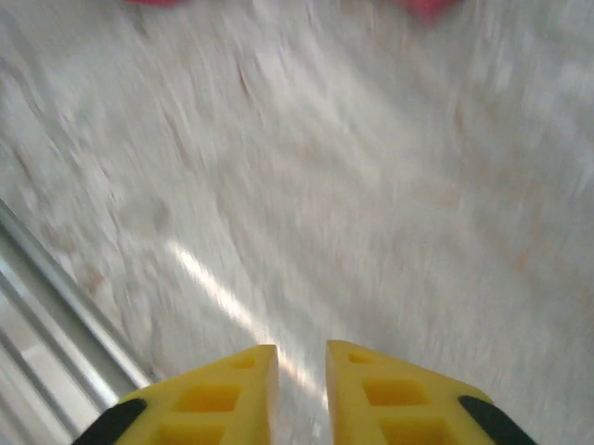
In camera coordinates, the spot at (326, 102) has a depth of 8.5 inches.
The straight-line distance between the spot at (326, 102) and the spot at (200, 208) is 4.0 inches.
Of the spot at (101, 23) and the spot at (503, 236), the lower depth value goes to the spot at (503, 236).
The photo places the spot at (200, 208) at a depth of 9.1 inches.
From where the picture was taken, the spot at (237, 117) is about 9.1 inches away.
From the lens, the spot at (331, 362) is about 3.1 inches away.
